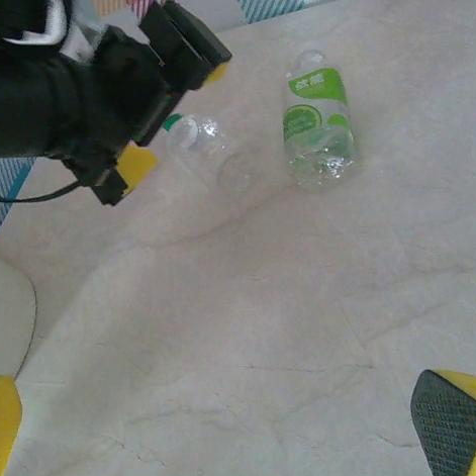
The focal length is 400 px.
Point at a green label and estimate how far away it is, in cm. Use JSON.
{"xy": [322, 83], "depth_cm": 36.0}
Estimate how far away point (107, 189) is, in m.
0.311
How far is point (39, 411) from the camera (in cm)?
44.2
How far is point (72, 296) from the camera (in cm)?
50.0
